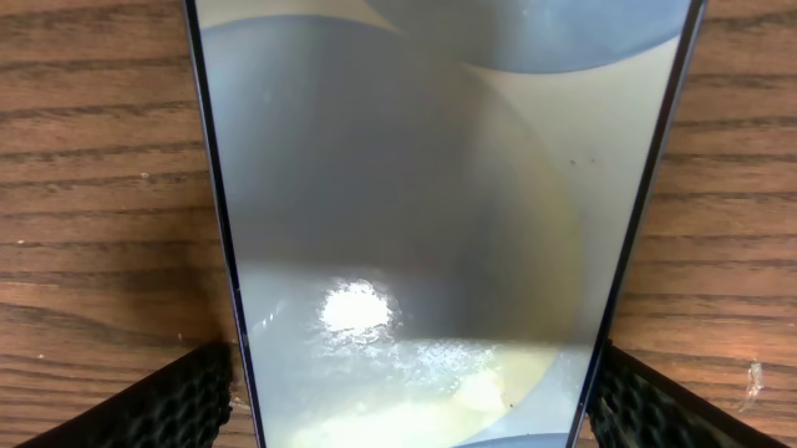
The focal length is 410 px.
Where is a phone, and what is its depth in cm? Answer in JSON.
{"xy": [436, 130], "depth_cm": 7.1}
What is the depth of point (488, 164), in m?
0.073
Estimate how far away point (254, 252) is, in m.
0.081
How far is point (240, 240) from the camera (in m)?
0.081
